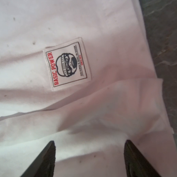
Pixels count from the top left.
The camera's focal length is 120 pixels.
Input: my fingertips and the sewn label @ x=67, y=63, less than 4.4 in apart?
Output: Yes.
